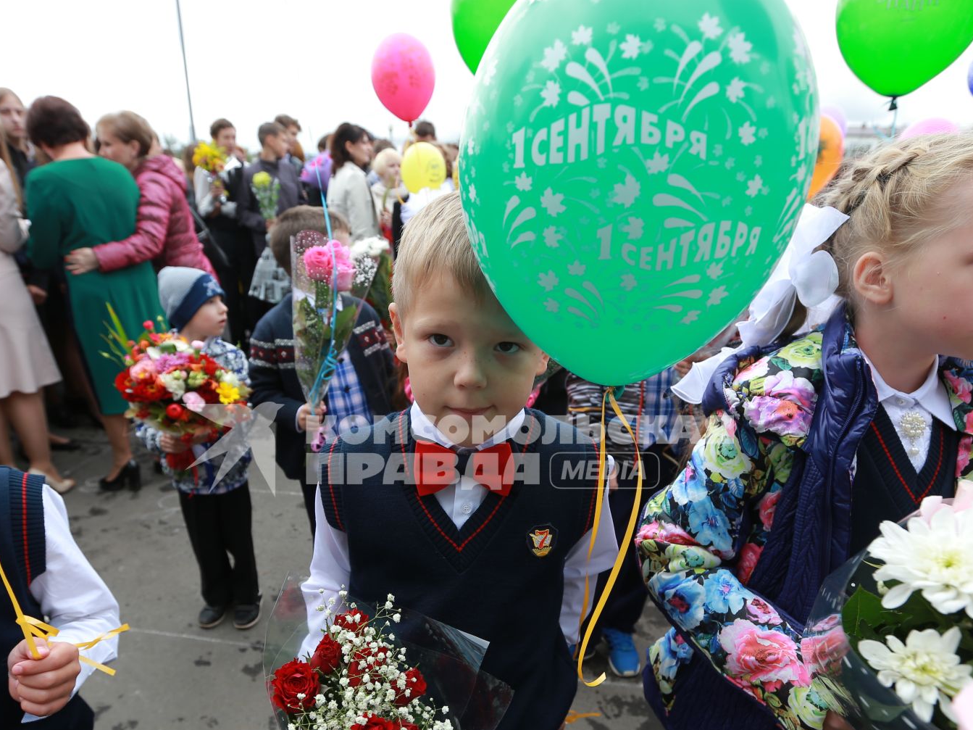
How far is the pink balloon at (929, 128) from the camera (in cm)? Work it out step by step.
Endpoints: (901, 134), (957, 126)
Actual size ≈ 26.9 cm
Size in the image = √((957 − 901)² + (134 − 126)²) = 57 px
Focal length ≈ 620 px
Distance from the camera = focal length × actual size ÷ size in the image = 620 × 26.9 ÷ 57 = 292.6 cm
